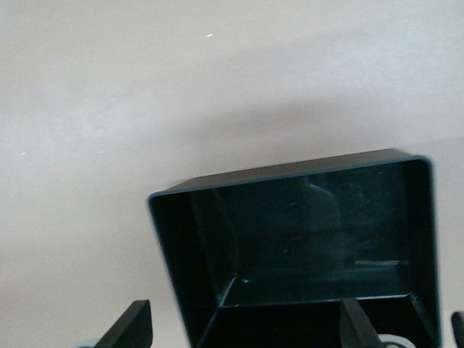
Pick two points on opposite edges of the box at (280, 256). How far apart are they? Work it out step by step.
Actual span: about 31.1 cm
Edges: (166, 262), (435, 248)
Span in pixels = sqrt((435 - 166)^2 + (262 - 248)^2) = 269 px
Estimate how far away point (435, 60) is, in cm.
38.1
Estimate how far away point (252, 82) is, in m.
0.427
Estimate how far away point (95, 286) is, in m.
0.575
